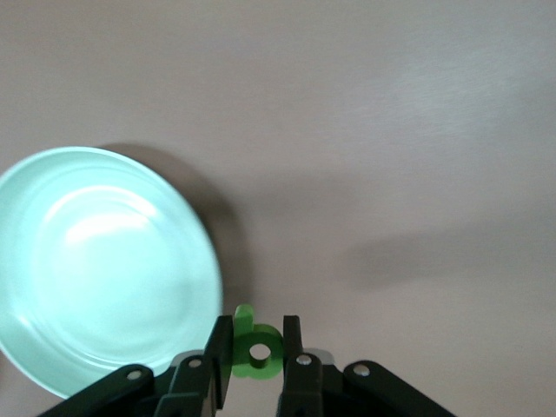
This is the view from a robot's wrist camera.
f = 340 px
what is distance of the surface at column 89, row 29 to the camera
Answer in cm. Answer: About 24.2 cm.
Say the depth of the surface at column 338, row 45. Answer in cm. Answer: About 21.8 cm.
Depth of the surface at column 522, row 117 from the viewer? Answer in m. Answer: About 0.208 m.
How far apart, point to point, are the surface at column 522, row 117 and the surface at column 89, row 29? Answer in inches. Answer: About 11.8 in.
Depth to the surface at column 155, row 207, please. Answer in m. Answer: About 0.246 m.
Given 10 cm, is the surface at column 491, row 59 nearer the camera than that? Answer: No.
